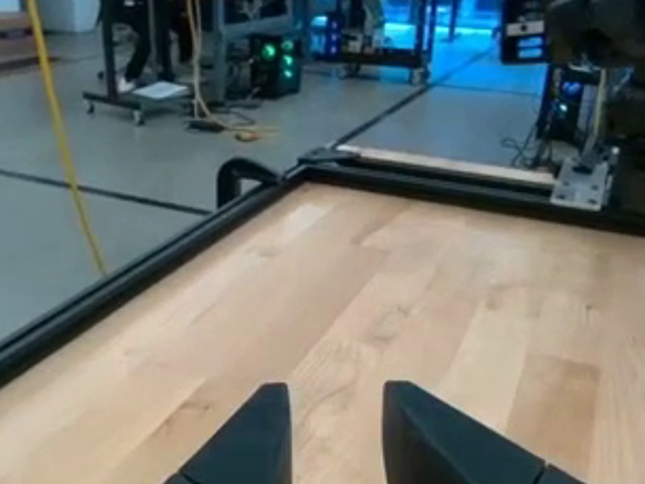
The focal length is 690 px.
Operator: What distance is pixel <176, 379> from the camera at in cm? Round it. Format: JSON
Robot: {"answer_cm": 44}
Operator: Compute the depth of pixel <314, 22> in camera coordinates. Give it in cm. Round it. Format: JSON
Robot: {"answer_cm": 538}
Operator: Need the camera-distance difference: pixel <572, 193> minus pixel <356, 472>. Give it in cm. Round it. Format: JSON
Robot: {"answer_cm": 40}
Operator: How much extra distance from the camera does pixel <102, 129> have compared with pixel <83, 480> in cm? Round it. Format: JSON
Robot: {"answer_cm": 390}
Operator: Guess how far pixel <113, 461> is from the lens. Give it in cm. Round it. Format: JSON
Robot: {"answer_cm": 36}
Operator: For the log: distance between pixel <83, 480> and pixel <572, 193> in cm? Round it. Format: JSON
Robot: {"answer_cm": 60}
